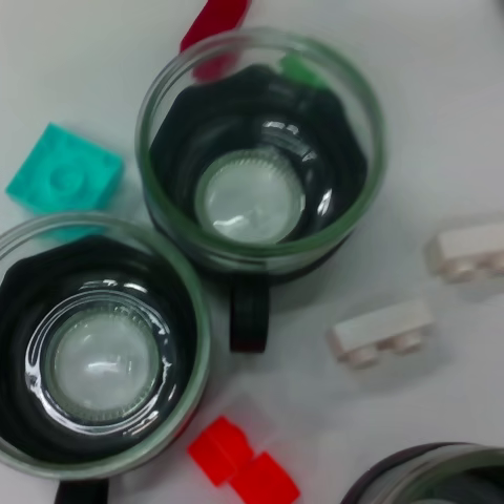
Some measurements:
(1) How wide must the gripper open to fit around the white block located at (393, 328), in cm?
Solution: 1.4
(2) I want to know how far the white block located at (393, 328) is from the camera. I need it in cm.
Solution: 21.3
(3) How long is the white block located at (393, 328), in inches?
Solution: 1.3
